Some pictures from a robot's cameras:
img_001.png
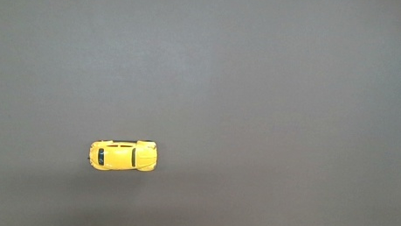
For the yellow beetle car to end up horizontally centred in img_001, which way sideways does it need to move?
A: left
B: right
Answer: B: right
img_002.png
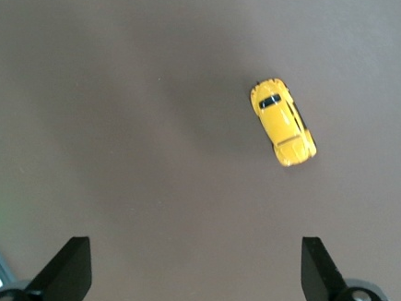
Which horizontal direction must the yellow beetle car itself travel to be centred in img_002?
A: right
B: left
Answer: B: left
